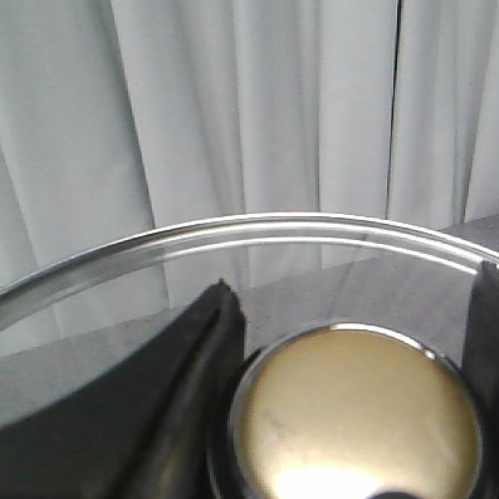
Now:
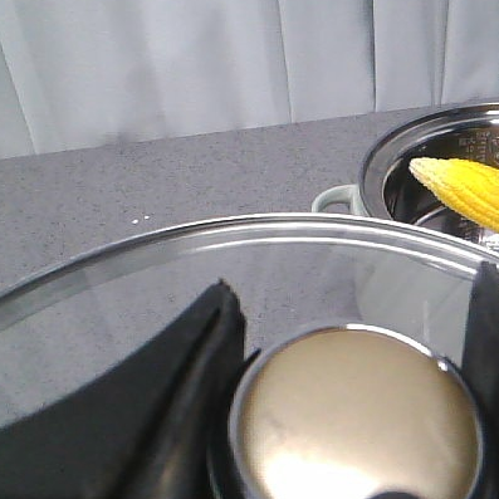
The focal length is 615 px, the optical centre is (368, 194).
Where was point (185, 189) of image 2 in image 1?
out of view
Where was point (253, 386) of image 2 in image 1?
moved
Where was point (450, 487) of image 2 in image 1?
moved
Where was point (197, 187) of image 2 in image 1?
out of view
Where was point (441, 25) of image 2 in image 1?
[238, 204]
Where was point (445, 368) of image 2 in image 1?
moved
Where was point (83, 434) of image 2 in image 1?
on the gripper
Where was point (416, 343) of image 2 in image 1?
moved
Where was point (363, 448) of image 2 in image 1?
moved
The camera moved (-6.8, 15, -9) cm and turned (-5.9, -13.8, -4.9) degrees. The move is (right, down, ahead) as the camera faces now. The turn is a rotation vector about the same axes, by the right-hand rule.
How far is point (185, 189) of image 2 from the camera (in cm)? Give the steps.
Same point in image 1: out of view, so can't triangulate
Depth ≈ 69.4 cm
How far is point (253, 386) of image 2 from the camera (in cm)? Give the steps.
Same point in image 1: it moved, so can't triangulate
Depth ≈ 9.7 cm
